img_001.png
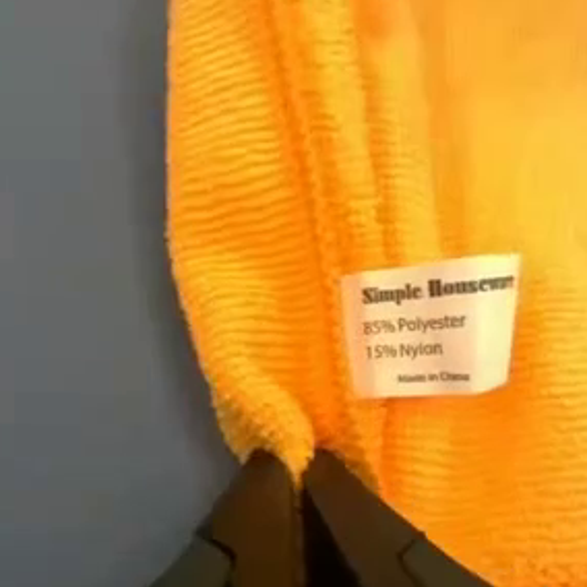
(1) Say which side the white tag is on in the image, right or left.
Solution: right
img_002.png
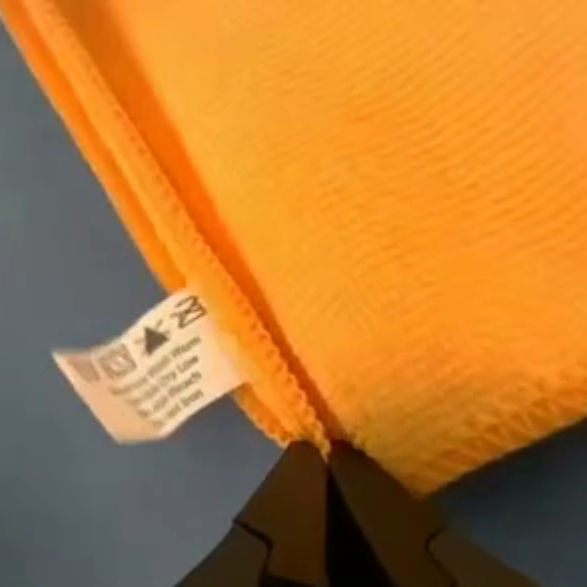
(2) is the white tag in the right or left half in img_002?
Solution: left
